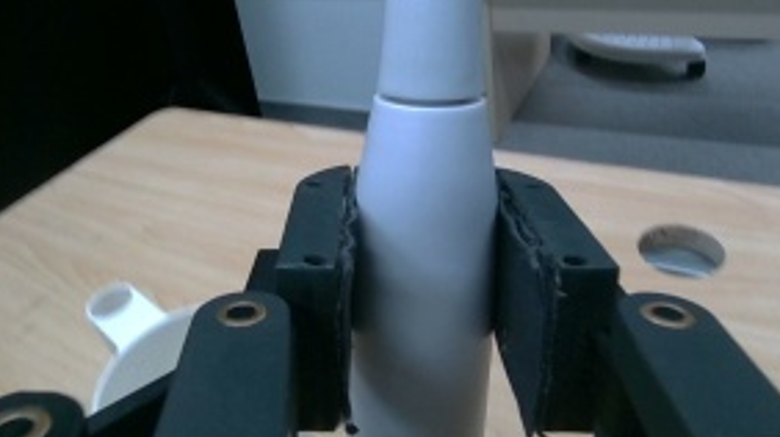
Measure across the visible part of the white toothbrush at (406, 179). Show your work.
Physical size ~ 2.0 cm
Edge pixels: (358, 177), (493, 183)
Size in the image = sqrt((493 - 358)**2 + (183 - 177)**2) = 135 px
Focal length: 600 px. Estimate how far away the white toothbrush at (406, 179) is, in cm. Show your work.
Distance = focal length * physical size / size in the image = 600 * 2.0 / 135 = 8.9 cm
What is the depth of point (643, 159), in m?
1.464
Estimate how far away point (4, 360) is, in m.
0.390
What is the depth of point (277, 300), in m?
0.072
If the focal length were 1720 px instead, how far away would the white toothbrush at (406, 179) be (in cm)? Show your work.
Distance = focal length * physical size / size in the image = 1720 * 2.0 / 135 = 25.5 cm
